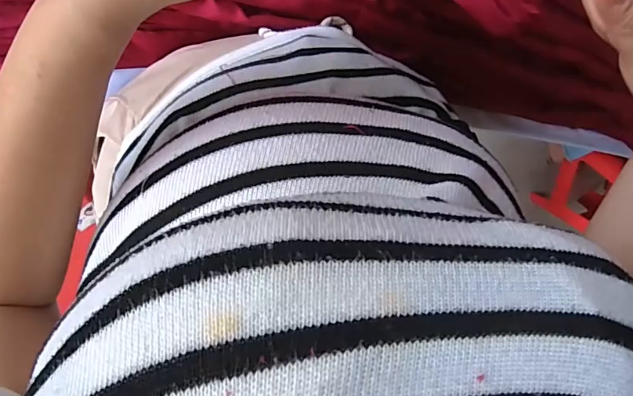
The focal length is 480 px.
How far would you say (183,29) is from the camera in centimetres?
36.9

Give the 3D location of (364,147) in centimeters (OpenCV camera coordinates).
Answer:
(2.2, -2.3, 21.5)

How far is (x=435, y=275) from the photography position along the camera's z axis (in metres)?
0.125

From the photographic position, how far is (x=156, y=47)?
374mm

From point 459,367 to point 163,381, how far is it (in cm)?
7.3

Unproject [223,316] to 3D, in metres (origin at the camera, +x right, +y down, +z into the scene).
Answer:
(-0.022, 0.027, 0.108)

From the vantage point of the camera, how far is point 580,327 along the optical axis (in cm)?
12.4

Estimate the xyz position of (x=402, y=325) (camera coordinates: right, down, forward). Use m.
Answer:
(0.021, 0.031, 0.114)

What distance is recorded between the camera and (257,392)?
0.101m

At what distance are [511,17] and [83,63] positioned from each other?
181 mm

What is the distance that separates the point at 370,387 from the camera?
10.7 centimetres

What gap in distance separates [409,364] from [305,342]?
2.7 cm

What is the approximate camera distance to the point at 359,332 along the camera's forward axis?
111 millimetres

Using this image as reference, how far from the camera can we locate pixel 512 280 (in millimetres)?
129

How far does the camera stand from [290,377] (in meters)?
0.103
